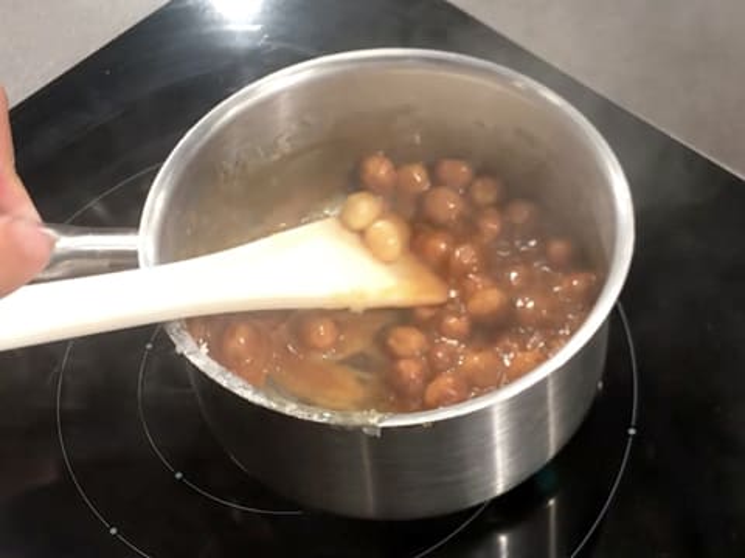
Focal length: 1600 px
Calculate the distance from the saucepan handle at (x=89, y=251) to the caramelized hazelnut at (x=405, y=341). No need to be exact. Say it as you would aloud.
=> four inches
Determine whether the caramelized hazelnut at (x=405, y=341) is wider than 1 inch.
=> nope
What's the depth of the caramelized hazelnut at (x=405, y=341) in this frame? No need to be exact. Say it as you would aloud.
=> twenty-one inches
